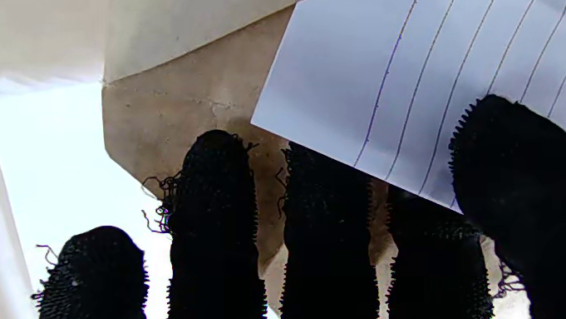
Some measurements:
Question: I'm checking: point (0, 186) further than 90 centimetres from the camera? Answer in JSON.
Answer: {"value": false}

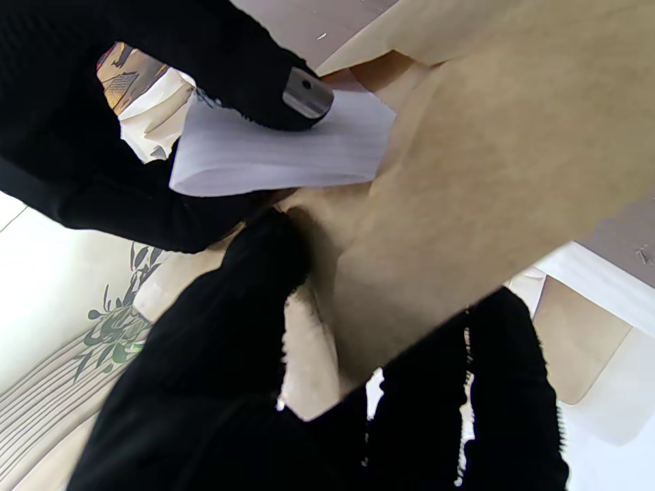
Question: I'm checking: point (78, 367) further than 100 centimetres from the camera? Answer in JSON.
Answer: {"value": false}

